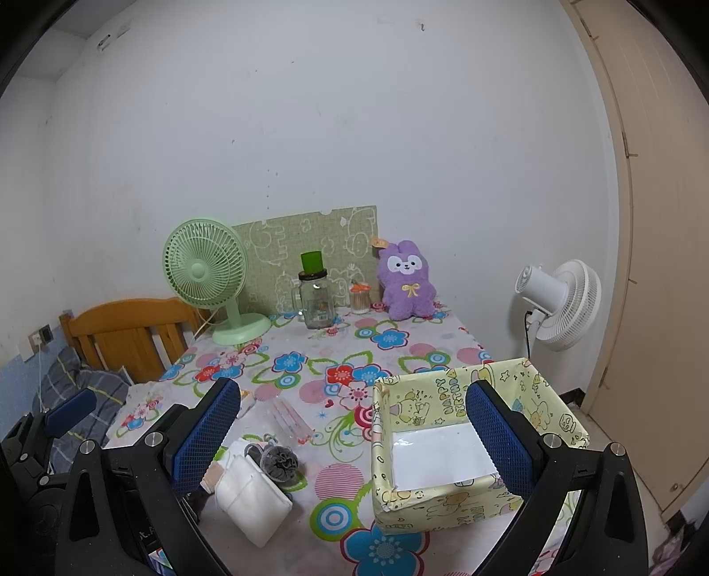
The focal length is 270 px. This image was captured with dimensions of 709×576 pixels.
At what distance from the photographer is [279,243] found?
0.750 metres

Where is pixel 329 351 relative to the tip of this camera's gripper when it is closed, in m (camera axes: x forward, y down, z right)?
(0.438, 0.064, -0.048)

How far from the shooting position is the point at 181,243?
0.513 metres

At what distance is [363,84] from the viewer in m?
0.594

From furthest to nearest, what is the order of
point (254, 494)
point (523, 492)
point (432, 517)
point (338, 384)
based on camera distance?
point (338, 384) > point (254, 494) > point (432, 517) > point (523, 492)

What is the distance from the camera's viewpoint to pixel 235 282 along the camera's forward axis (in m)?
0.580

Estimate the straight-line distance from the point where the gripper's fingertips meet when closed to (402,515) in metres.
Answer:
0.136

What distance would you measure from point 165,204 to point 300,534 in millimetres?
911

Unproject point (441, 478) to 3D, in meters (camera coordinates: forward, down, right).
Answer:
(0.247, 0.194, 0.099)

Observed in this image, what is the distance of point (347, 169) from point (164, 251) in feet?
1.698

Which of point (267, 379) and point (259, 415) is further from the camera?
point (267, 379)

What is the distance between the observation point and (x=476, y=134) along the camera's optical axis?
0.646 metres

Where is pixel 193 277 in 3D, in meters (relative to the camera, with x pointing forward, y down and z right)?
(0.530, -0.059, -0.350)

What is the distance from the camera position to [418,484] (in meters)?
0.246

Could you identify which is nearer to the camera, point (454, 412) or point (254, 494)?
point (254, 494)

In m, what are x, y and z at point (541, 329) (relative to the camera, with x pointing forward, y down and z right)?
(0.682, 0.078, 0.574)

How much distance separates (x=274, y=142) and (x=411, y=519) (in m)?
0.836

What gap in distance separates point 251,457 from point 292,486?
63 millimetres

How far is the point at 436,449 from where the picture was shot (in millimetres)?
286

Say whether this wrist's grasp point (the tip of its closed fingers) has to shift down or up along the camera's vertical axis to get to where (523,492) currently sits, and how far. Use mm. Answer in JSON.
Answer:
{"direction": "down", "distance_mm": 20}

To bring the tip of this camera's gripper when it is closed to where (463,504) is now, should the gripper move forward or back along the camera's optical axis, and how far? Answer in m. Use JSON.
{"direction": "forward", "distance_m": 0.033}

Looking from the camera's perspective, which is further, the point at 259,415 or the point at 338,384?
the point at 338,384

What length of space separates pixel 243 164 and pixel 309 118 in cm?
22.7

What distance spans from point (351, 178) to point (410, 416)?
0.622m

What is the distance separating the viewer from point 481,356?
0.474 metres

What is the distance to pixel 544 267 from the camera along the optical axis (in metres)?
0.791

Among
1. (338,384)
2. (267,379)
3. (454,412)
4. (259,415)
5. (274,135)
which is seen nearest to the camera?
(454,412)
